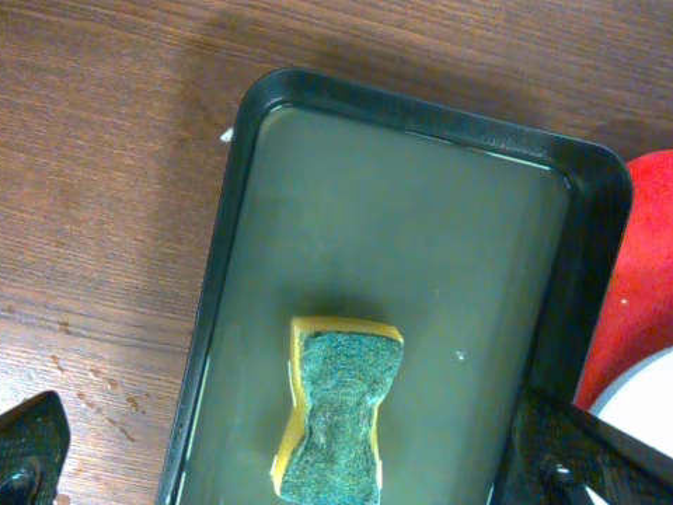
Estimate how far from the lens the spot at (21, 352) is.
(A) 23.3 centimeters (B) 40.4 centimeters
A
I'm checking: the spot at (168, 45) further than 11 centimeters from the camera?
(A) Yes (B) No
A
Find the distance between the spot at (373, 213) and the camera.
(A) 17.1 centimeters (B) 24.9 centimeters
B
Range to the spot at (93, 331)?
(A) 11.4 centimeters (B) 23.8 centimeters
B
